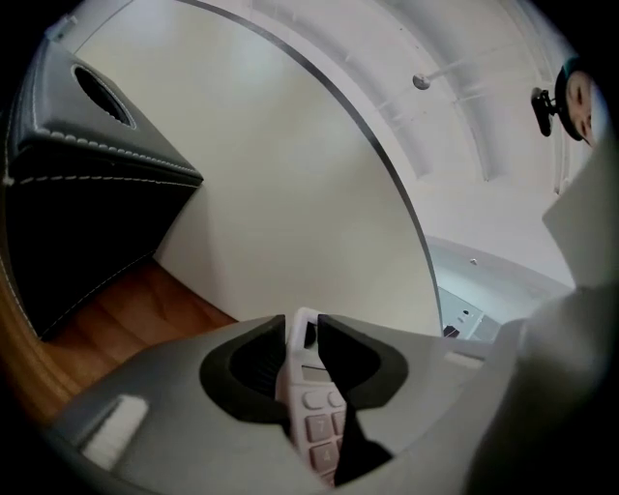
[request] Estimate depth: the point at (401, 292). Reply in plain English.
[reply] 8.9 inches or so.
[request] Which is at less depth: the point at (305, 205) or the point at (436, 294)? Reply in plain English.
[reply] The point at (305, 205), it seems.
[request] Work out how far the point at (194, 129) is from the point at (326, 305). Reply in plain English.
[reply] It's about 9.5 inches.
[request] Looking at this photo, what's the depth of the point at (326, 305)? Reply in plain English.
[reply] Estimated at 7.2 inches.
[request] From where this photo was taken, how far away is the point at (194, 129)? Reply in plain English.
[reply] That's 3.5 inches.
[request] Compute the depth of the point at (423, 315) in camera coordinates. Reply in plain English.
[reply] It's 11.3 inches away.
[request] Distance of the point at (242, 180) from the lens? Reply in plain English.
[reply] Its depth is about 4.6 inches.
